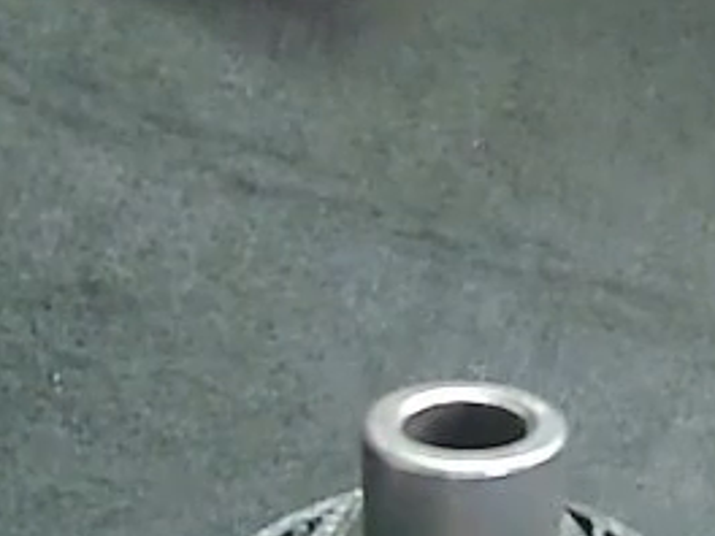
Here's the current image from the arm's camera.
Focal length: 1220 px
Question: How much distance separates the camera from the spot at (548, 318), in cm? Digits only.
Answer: 26.5

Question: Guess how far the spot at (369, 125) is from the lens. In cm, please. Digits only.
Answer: 27.5

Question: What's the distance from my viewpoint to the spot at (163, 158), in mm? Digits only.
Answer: 260

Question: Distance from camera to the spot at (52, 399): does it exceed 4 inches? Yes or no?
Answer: yes

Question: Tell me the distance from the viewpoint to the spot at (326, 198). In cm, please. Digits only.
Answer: 26.5

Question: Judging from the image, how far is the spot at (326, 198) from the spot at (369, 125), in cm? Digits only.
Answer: 2.1

